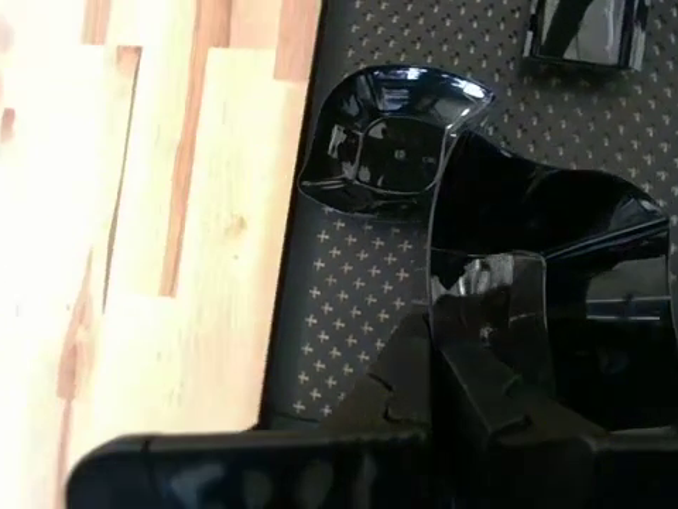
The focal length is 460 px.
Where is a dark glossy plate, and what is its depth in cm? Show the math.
Location: (399, 108)
Opposite edges: (346, 212), (426, 68)
Span in the image = √((426 − 346)² + (212 − 68)²) = 165 px
Physical span ≈ 8.6 cm
Depth = focal length × physical span ÷ span in the image = 460 × 8.6 ÷ 165 = 24.0 cm
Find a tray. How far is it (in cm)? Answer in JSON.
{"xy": [640, 127], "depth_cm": 25.4}
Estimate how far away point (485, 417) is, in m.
0.06
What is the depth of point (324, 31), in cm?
27.7
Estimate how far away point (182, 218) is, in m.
0.27
